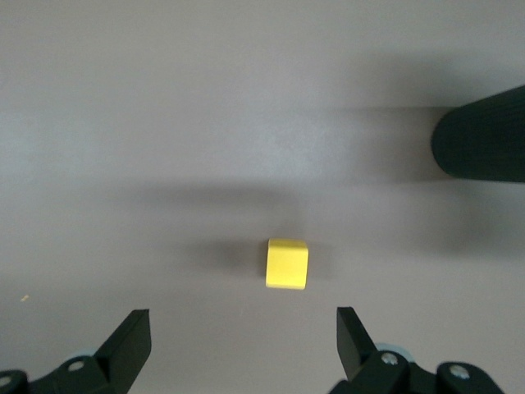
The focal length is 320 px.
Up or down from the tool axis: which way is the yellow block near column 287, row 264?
down

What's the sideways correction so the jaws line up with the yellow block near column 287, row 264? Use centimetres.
right 4.1

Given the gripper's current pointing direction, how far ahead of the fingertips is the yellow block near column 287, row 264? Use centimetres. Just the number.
22.4

